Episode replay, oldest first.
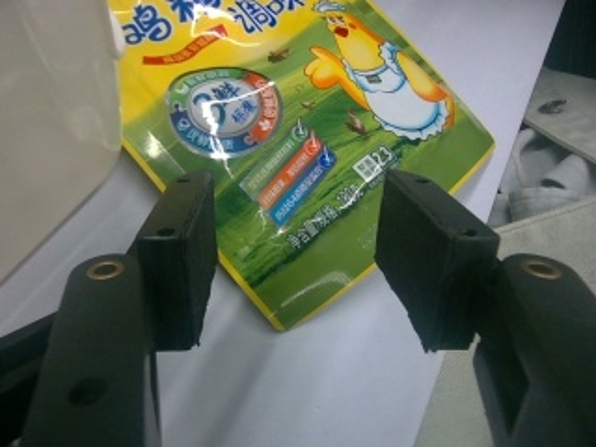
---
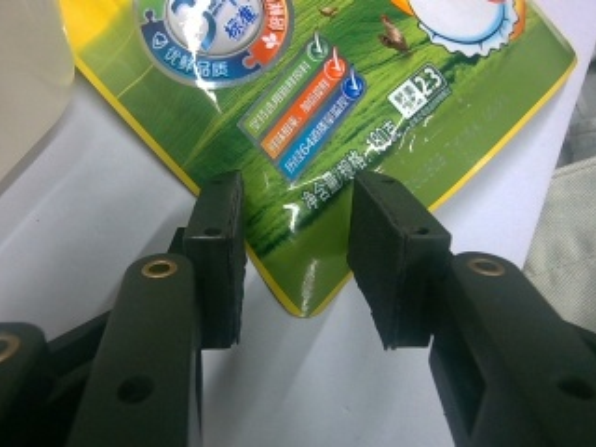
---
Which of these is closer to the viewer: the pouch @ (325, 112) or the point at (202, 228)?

the point at (202, 228)

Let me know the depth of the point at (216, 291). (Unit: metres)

about 0.072 meters

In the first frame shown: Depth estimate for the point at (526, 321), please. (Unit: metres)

about 0.065 meters

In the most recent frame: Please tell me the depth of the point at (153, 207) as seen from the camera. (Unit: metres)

about 0.102 meters

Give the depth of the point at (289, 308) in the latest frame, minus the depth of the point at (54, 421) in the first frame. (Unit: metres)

0.058 meters

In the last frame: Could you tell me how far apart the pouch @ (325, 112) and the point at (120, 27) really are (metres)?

about 0.057 meters

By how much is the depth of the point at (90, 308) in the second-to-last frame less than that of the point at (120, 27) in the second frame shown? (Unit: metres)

0.038 meters

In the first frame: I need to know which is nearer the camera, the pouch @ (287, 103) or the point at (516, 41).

the pouch @ (287, 103)

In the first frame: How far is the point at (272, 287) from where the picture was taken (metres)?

about 0.131 meters

